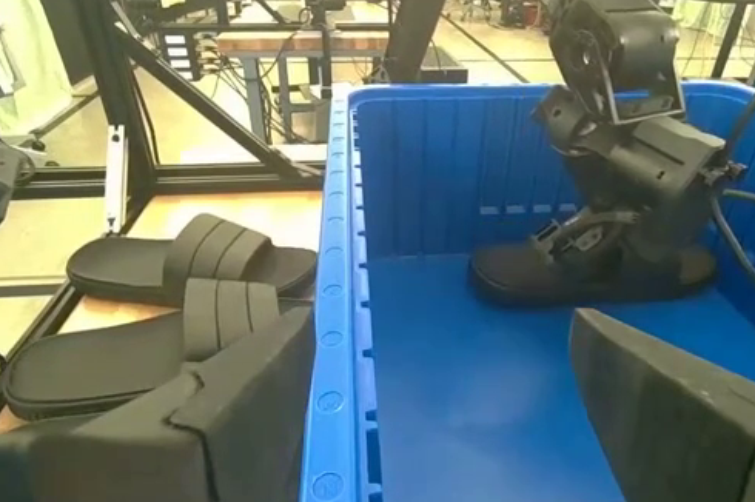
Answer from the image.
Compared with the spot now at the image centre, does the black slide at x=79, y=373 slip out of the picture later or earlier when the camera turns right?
earlier
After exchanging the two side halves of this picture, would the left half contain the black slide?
no
